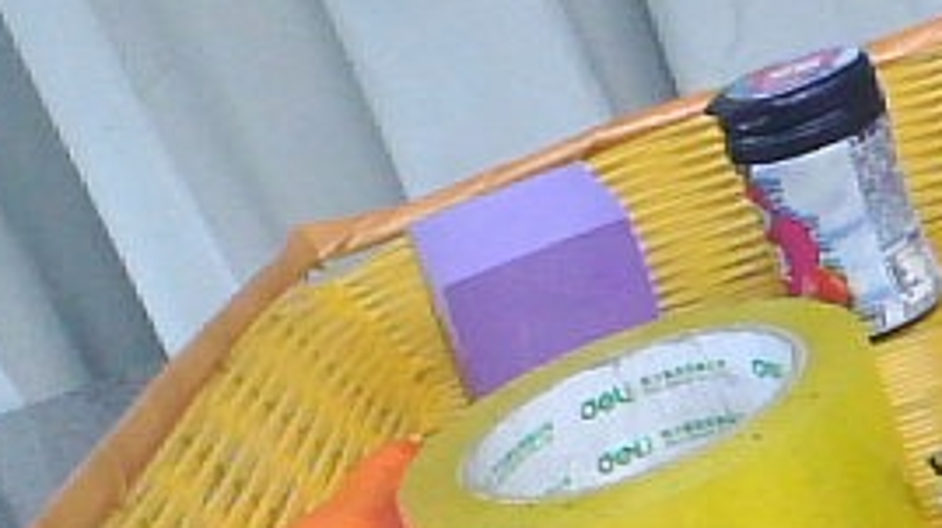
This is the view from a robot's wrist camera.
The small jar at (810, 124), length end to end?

81 mm

